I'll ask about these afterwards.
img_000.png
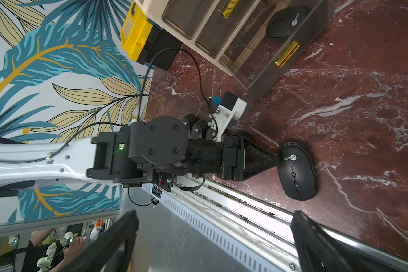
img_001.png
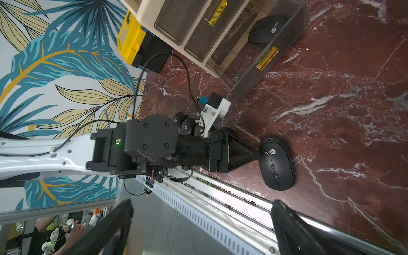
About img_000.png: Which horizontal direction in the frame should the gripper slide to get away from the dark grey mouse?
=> Left.
